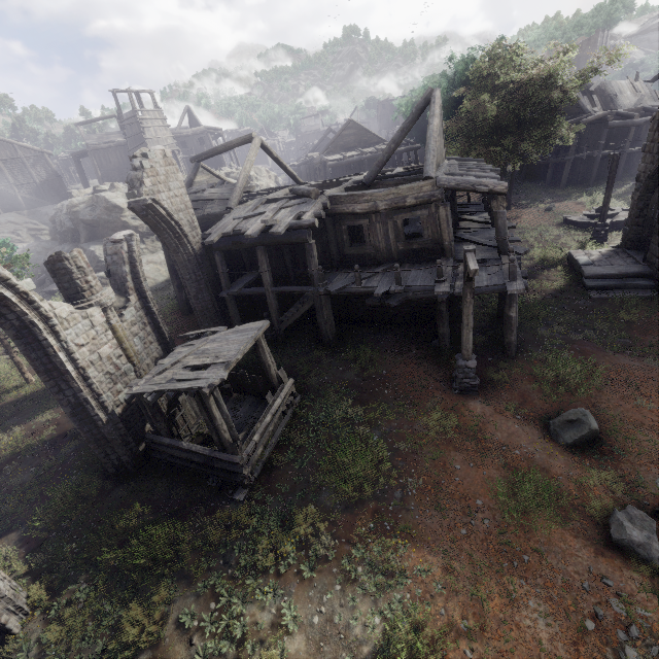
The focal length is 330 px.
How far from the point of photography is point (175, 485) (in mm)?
9523

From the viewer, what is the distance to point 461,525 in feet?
24.2

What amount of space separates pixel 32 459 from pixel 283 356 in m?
9.33

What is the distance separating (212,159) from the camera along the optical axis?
46219 millimetres

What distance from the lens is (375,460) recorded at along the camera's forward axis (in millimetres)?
8836

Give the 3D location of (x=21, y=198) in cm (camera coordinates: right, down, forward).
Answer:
(-3776, -1607, 4034)

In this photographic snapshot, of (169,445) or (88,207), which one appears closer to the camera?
(169,445)

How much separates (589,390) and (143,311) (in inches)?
576

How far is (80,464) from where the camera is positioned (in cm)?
1077

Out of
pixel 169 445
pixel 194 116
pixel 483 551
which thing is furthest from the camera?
pixel 194 116

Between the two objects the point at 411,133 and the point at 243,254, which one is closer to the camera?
the point at 243,254

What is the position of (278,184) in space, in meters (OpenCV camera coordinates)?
(-6.73, -19.10, 43.50)

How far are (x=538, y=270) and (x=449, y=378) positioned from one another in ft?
34.5

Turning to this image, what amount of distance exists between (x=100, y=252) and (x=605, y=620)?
1271 inches

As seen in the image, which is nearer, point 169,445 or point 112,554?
point 112,554

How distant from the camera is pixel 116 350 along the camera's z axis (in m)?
9.97

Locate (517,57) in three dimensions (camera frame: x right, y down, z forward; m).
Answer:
(14.03, -20.33, 24.59)

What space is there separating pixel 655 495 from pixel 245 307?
16913mm

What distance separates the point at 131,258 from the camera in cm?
1096

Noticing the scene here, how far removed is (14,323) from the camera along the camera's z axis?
298 inches

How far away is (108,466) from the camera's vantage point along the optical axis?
976 cm

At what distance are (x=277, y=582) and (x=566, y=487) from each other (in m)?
6.98

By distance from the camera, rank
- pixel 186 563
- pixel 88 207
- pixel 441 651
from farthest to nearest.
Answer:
pixel 88 207
pixel 186 563
pixel 441 651
